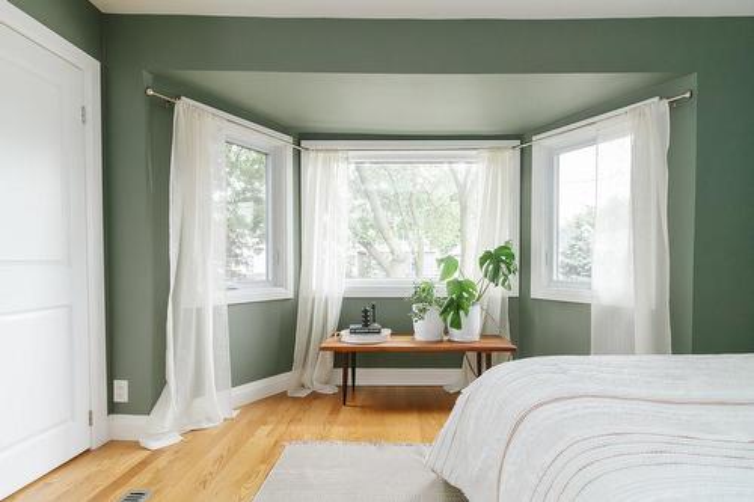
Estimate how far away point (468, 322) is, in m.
3.32
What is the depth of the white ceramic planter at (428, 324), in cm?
332.8
